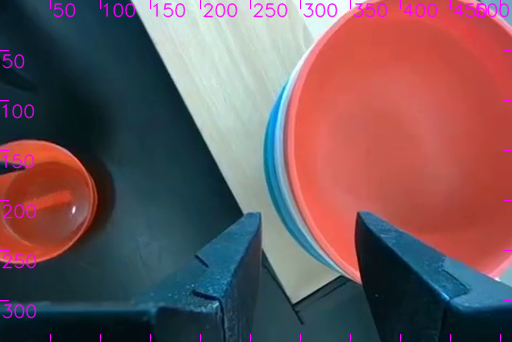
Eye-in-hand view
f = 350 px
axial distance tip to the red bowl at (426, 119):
127 mm
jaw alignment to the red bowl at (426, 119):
Right by 79 mm; up by 9 mm
